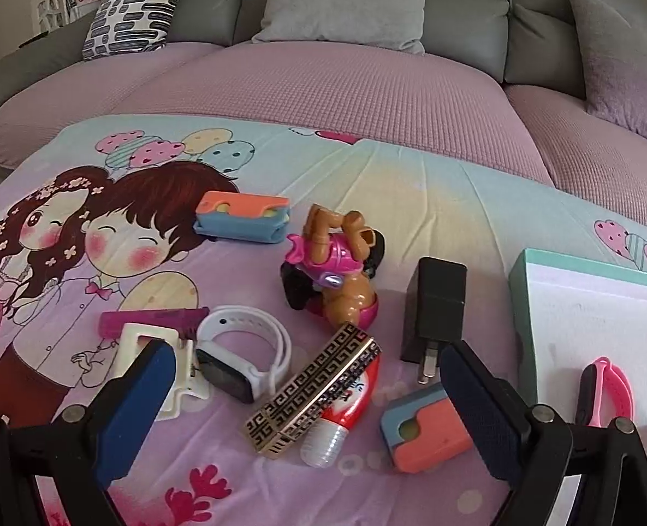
i need the depth for the toy pup at [334, 268]
Answer in centimeters.
17.0 cm
i need the depth for the orange-and-blue block at [425, 432]
Answer in centimeters.
14.6 cm
i need the depth for the gold-patterned bar at [313, 394]
Answer in centimeters.
14.9 cm
i need the depth for the point at [295, 206]
Answer in centimeters.
27.0 cm
i need the depth for the point at [277, 59]
Answer in centimeters.
54.9 cm
i need the depth for the white clip at [184, 377]
Answer in centimeters.
15.0 cm
i need the depth for the point at [123, 137]
Answer in centimeters.
34.8 cm
